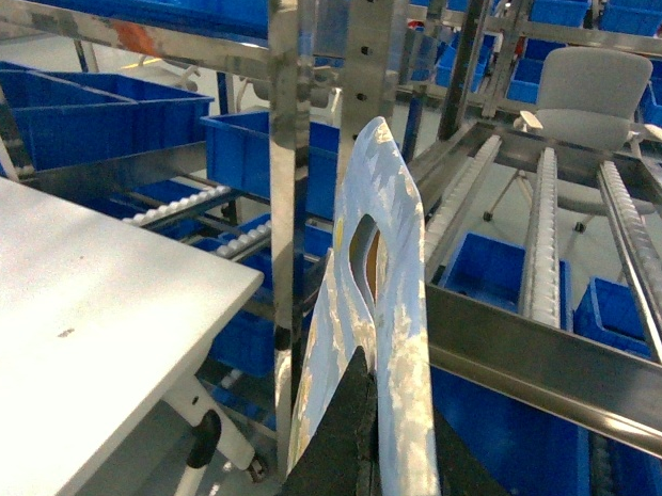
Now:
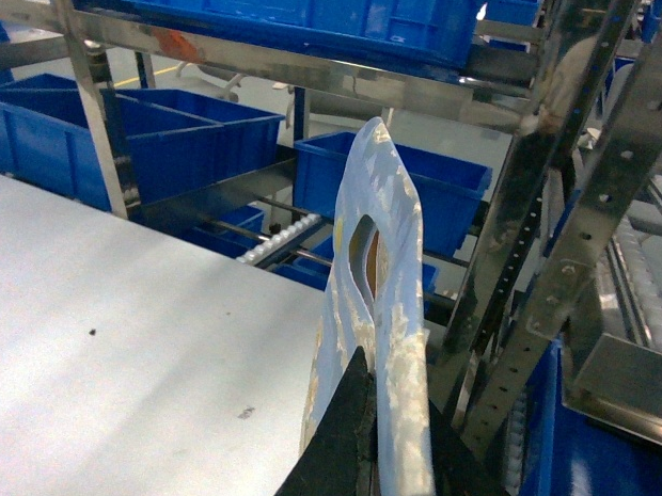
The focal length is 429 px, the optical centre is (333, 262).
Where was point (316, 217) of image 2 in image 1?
[225, 188]
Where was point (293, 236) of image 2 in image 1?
[192, 203]
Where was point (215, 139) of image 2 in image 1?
[130, 115]
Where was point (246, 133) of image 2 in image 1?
[167, 112]
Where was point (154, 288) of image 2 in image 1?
[20, 238]
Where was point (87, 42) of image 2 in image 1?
out of view
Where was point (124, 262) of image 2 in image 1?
[2, 217]
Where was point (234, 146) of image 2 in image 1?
[154, 124]
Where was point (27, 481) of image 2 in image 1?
out of view
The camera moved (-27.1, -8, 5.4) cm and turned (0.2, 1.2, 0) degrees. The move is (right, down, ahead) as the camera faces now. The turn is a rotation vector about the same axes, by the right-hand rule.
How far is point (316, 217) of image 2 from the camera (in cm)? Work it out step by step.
Same point in image 1: (225, 188)
Lens distortion: small
With the camera's turn undone = (225, 188) rotated by (-0.2, -1.2, 0) degrees = (215, 189)
Parallax in x = 215 − 316 = -101 px
Pixels from centre = 215 − 333 = -118 px
Depth = (focal length × move right − pixels from centre × move ahead) / parallax = (429 × (-27.1) − (-118) × 5.4) / (-101) = (-11625.9 − (-637.2)) / (-101) = -10988.7 / (-101) = 108.8 cm
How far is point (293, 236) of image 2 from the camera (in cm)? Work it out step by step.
Same point in image 1: (192, 203)
Lens distortion: small
With the camera's turn undone = (192, 203) rotated by (-0.2, -1.2, 0) degrees = (182, 204)
Parallax in x = 182 − 293 = -111 px
Pixels from centre = 182 − 333 = -151 px
Depth = (focal length × move right − pixels from centre × move ahead) / parallax = (429 × (-27.1) − (-151) × 5.4) / (-111) = (-11625.9 − (-815.4)) / (-111) = -10810.5 / (-111) = 97.4 cm
